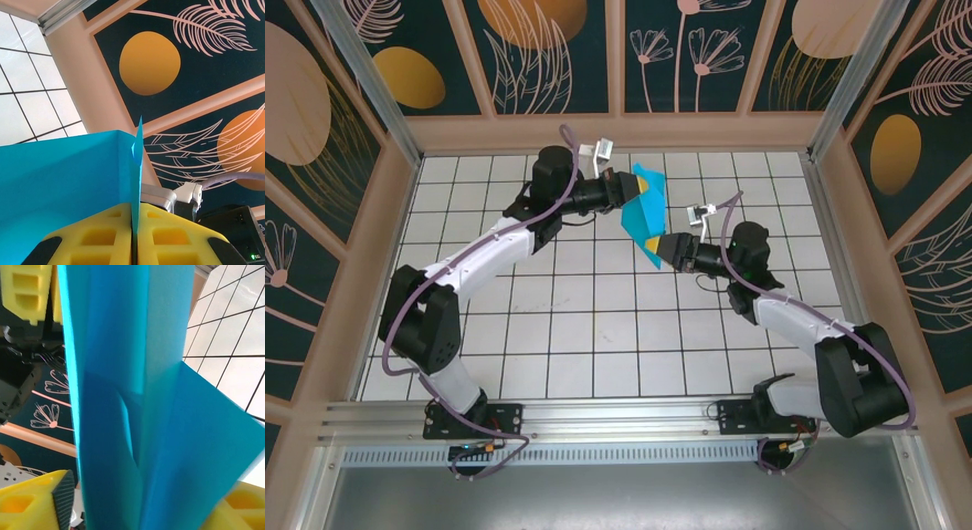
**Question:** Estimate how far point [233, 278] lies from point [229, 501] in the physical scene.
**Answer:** 637 mm.

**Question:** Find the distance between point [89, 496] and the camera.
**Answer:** 69 mm.

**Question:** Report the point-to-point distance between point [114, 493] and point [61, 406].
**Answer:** 695 mm.

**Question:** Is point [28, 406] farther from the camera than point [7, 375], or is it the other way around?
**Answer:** Point [28, 406].

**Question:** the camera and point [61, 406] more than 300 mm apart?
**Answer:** Yes.

